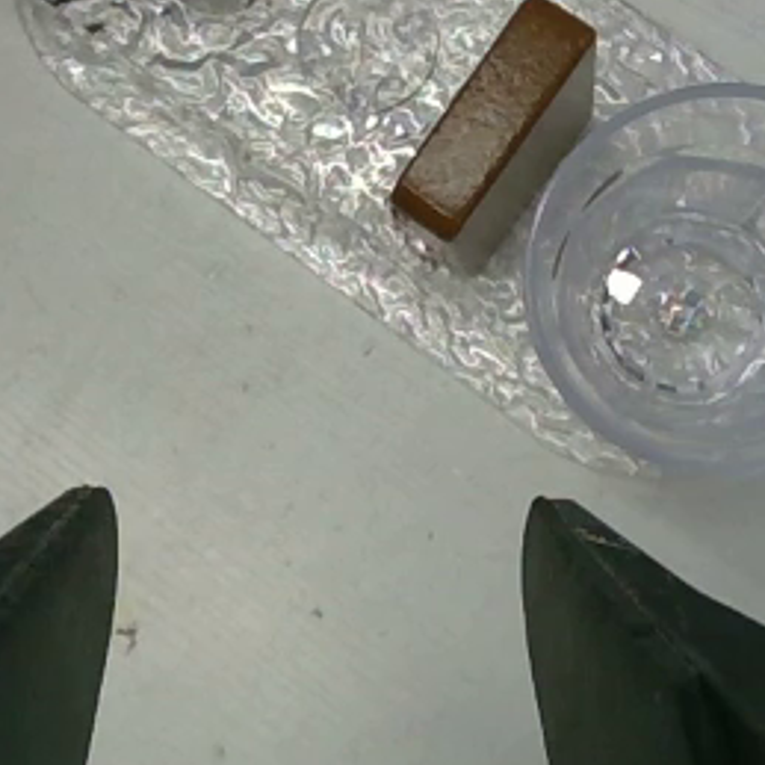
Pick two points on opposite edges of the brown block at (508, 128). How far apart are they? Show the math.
Physical span ~ 5.7 cm
Endpoints: (435, 231), (583, 24)
Span in pixels = sqrt((583 - 435)**2 + (231 - 24)**2) = 254 px
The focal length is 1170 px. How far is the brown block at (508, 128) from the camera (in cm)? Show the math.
Depth = focal length * physical span / span in pixels = 1170 * 5.7 / 254 = 26.3 cm
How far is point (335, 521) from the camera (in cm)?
35.2
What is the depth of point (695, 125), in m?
0.25
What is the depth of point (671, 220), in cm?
25.7
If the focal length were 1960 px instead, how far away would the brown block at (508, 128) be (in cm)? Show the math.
Depth = focal length * physical span / span in pixels = 1960 * 5.7 / 254 = 44.0 cm
